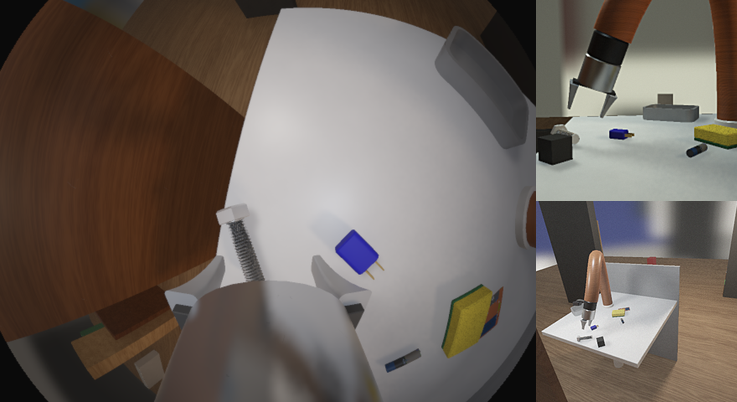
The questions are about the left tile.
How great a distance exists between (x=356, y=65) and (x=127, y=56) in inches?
18.83

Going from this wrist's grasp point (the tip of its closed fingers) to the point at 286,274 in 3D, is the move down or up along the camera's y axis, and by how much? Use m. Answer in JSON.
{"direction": "down", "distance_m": 0.033}

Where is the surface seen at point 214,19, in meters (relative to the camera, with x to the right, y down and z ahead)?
(-0.447, -1.526, 0.975)

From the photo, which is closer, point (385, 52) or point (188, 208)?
point (385, 52)

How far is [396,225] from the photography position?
5.84 inches

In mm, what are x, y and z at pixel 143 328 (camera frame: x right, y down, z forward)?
(-841, 864, 839)

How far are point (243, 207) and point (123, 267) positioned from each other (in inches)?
19.43

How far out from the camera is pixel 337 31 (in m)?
0.154

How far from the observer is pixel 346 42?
152 millimetres

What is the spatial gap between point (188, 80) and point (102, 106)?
0.290 m

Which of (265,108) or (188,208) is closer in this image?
(265,108)

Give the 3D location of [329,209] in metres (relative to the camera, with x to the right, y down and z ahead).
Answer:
(0.059, 0.008, 0.170)

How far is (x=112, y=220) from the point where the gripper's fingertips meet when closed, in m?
0.458

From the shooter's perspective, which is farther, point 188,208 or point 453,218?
point 188,208

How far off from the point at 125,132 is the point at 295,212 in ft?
1.450

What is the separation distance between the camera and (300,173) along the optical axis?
0.178 metres

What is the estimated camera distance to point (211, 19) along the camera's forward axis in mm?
987

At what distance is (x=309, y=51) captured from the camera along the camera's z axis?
0.550 feet

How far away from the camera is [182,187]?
0.593m

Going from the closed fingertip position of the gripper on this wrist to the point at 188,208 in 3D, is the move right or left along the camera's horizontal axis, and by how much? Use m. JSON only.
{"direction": "left", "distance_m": 0.297}

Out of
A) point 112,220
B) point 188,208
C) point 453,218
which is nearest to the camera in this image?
point 453,218

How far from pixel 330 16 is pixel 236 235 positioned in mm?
313

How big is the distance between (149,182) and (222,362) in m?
0.544

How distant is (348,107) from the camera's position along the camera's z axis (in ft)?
0.523

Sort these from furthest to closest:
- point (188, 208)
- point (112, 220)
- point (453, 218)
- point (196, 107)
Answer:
point (188, 208), point (196, 107), point (112, 220), point (453, 218)

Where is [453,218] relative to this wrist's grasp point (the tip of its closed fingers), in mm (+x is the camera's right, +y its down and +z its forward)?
(195, -27, -4)

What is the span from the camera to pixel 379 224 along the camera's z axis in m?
0.154
